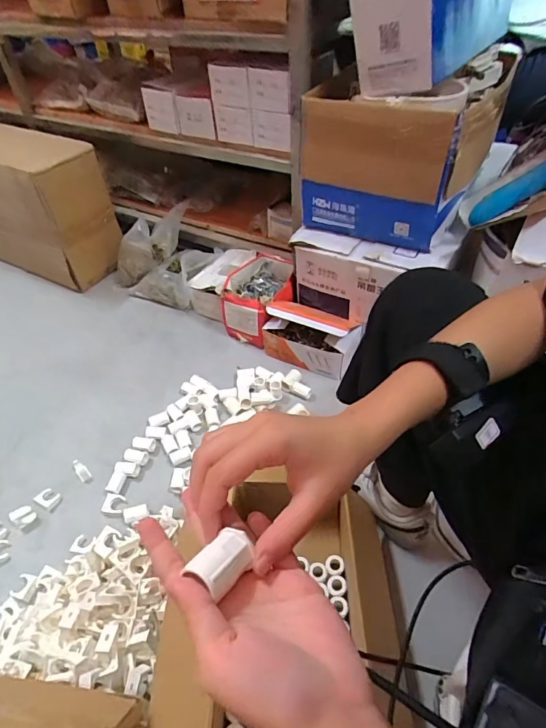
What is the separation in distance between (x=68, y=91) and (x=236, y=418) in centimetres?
95.3

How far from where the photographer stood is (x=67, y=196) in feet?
3.400

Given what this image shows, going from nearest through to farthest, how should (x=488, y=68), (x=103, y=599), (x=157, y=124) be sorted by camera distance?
(x=103, y=599) → (x=488, y=68) → (x=157, y=124)

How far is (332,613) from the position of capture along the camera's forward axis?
0.219 meters

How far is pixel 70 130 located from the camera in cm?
112.3

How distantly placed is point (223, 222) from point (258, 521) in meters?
1.009

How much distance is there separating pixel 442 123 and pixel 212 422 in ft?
2.033

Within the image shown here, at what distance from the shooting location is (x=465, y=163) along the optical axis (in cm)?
67.8

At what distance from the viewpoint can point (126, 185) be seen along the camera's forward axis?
4.014 feet

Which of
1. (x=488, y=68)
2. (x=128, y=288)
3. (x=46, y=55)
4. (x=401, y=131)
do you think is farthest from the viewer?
(x=46, y=55)

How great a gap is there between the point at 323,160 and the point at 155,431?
0.587 m

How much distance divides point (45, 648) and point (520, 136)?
1.491 metres

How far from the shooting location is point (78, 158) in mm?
1018

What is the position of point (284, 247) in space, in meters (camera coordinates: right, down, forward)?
(0.028, -0.288, 1.055)

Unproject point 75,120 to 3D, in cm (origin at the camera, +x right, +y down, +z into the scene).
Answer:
(-50.4, -62.1, 109.2)

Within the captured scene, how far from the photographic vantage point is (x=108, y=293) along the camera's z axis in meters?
1.169

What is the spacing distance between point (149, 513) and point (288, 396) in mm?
348

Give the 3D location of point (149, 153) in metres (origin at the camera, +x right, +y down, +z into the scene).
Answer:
(-0.318, -0.544, 1.105)

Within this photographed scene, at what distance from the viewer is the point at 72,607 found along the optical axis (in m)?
0.556

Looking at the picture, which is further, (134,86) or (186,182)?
(186,182)

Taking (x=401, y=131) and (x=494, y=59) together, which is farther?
(x=494, y=59)

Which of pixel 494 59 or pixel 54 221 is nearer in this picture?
pixel 494 59

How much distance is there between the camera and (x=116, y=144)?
1.110m
